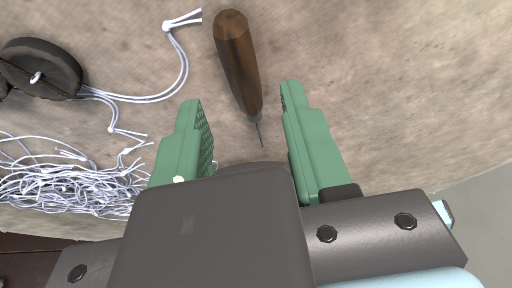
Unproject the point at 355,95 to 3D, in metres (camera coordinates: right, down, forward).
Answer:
(0.081, -0.039, 0.238)

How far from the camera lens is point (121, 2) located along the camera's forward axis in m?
0.15

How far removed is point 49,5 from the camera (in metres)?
0.15

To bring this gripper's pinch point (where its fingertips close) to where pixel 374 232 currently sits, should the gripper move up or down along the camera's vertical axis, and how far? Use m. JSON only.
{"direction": "down", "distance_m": 0.037}

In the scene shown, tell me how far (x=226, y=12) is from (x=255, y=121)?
89mm

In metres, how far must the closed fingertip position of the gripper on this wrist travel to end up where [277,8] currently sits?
0.06

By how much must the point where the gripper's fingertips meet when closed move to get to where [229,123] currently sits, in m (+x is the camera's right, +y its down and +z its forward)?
(-0.016, 0.000, 0.094)

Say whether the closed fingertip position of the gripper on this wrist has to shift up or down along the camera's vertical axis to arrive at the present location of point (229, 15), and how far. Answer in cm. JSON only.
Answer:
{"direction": "up", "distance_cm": 4.9}

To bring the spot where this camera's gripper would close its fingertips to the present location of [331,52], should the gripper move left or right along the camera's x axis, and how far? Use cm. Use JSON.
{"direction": "right", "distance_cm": 5.6}

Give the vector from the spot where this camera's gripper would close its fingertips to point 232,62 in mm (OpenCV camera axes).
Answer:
(-7, -29, 8)

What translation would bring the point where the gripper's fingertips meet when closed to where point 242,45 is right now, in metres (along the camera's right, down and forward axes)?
(-0.001, -0.036, 0.000)

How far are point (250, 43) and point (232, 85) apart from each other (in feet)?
0.11

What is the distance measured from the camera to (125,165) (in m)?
0.29

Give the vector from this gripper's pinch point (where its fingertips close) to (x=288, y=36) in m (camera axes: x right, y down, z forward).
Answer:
(0.026, -0.049, 0.023)

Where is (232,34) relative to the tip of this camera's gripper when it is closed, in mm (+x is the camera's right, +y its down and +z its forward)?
(-6, -39, -6)

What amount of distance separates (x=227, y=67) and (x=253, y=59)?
0.62 inches

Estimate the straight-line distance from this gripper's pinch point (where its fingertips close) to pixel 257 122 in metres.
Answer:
0.08

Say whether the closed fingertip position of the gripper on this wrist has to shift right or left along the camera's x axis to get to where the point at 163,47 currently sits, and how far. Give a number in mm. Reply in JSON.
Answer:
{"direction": "left", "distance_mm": 49}

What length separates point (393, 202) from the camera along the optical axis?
0.07 metres

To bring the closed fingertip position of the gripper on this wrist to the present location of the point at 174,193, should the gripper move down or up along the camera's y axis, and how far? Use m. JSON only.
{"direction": "down", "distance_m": 0.026}
